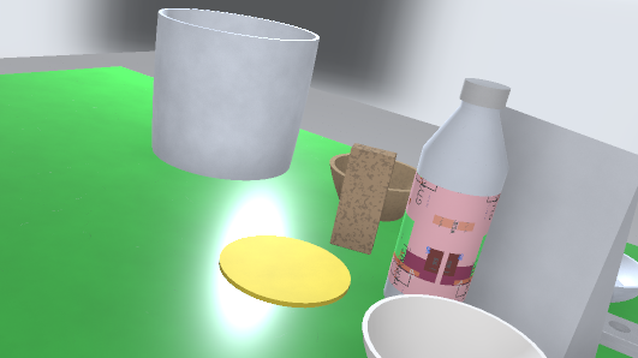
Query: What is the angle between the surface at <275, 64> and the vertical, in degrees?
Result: 1°
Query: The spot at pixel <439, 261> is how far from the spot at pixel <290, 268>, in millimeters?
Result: 114 mm
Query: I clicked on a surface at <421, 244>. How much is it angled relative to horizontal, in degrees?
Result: 90°
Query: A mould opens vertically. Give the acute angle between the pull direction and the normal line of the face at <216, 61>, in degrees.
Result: 89°
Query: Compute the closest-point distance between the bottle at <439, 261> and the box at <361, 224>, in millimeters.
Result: 42 mm
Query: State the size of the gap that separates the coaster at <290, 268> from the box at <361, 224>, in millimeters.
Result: 20 mm
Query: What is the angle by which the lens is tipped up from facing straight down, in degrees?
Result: 70°
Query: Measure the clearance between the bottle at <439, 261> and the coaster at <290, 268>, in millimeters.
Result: 27 mm
